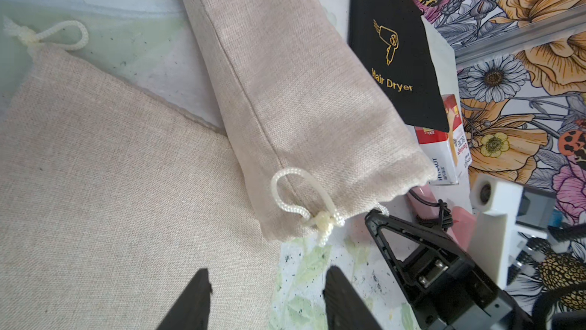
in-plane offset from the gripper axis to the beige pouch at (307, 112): right: 0.8 inches; up: 1.3 inches
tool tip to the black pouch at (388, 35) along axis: 15.6 inches
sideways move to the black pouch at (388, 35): right: 7.8 inches
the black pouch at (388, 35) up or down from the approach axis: up
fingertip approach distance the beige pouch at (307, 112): 3.1 inches
